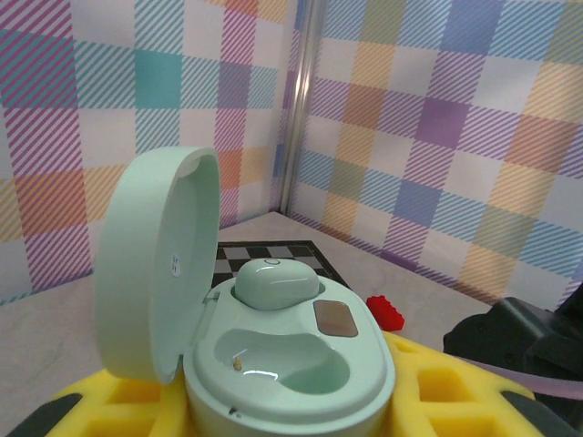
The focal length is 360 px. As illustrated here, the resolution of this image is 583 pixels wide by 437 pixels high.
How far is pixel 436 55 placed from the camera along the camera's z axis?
2.297 feet

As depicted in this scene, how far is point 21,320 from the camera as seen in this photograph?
1.508ft

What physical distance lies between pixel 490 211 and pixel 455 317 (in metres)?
0.234

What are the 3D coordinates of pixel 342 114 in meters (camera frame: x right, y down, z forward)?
(0.134, -0.249, 0.845)

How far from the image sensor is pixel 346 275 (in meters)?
0.689

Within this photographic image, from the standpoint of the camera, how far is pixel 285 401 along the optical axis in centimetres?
5.4

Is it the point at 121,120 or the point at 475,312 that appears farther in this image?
the point at 475,312

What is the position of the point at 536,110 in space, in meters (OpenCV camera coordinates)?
(0.443, -0.194, 0.628)

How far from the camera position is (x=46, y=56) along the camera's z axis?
447mm

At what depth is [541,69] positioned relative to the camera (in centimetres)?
61.0

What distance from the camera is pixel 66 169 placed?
0.512 m

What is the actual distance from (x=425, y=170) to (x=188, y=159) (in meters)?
0.772

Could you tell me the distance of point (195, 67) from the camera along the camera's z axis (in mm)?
630

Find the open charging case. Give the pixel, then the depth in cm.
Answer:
(291, 364), 6.7 cm

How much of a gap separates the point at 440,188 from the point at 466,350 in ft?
1.918

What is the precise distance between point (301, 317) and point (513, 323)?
19.0 centimetres

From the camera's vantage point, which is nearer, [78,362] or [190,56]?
[78,362]

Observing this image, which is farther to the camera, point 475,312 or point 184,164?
point 475,312
